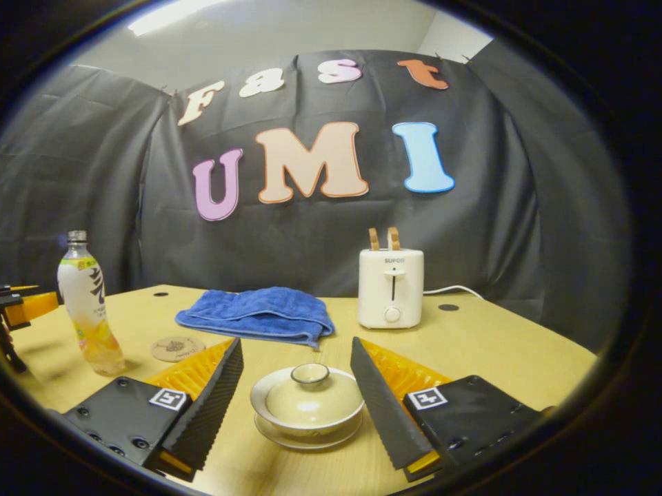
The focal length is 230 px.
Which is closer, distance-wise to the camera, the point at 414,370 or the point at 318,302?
the point at 414,370

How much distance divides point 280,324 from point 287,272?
1.336 ft

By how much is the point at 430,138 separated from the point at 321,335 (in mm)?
826

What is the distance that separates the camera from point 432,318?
49.5 cm

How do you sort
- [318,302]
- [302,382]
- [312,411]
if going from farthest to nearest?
1. [318,302]
2. [302,382]
3. [312,411]

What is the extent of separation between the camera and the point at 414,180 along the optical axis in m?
0.72

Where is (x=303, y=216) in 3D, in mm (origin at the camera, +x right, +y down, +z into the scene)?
(-97, -127, 772)

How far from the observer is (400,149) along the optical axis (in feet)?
2.36

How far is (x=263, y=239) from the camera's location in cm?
79.6

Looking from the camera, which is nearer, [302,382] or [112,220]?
[302,382]

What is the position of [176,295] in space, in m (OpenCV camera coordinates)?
(-0.531, 0.191, 0.618)

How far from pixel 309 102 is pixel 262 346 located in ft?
3.22

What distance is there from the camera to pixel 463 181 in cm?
67.5

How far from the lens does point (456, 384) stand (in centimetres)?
6.9

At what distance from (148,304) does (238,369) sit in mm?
604

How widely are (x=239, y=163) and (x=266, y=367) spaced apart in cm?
83.9

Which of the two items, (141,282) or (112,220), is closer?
(112,220)

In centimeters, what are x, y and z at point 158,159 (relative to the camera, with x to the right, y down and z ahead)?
(-87.2, -54.2, 80.5)

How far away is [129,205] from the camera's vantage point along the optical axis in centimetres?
71.3

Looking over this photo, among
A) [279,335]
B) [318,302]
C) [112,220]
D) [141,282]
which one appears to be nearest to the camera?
[279,335]

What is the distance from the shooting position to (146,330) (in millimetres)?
311

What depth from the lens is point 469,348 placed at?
30.8 cm

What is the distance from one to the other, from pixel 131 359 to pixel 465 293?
0.96m
